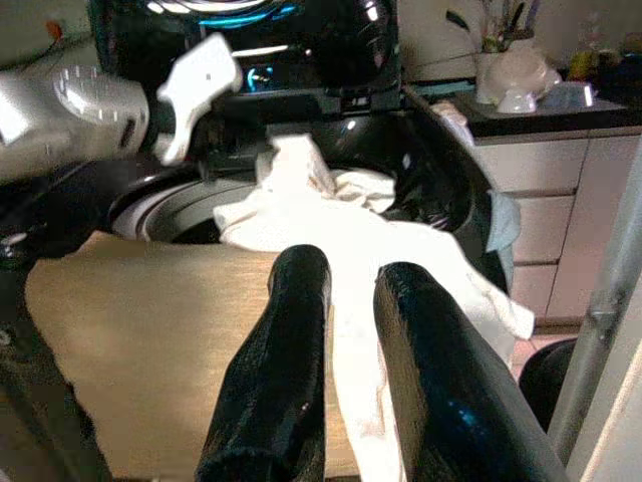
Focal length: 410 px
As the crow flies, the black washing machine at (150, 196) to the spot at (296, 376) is 30 in.
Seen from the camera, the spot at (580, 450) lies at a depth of 17 in.
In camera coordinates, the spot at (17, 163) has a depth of 10 in.
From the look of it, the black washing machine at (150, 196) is 29 in from the camera.
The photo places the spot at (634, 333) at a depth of 13 in.
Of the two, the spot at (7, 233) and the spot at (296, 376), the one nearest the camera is the spot at (296, 376).
